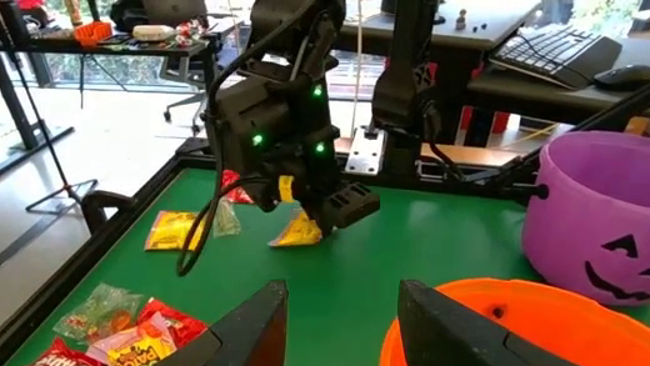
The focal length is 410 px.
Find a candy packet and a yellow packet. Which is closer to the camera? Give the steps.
Candy packet: at (103, 316), depth ~ 41.3 cm
Yellow packet: at (171, 225), depth ~ 54.6 cm
Depths: 41.3 < 54.6
Closer to the camera: candy packet
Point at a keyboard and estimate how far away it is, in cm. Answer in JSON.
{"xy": [558, 54], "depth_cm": 86.5}
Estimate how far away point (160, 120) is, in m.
3.094
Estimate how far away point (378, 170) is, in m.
0.628
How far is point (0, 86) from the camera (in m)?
2.457
